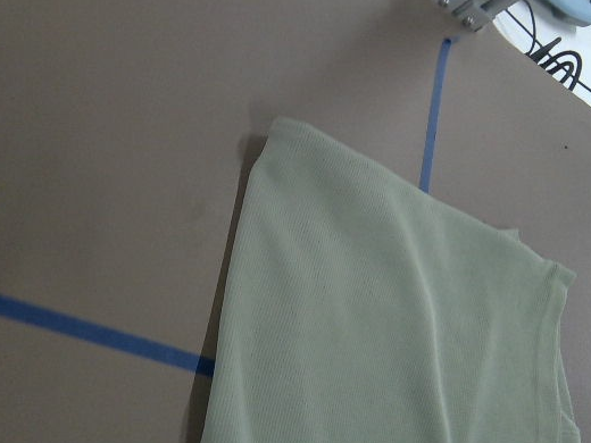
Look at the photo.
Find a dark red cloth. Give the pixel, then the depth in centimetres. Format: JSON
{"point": null, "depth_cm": null}

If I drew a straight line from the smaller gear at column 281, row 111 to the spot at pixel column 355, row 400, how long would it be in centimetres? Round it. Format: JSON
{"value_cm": null}

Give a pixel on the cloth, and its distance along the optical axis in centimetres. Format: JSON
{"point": [392, 357], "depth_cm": 37}

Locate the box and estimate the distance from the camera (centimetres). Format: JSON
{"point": null, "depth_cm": null}

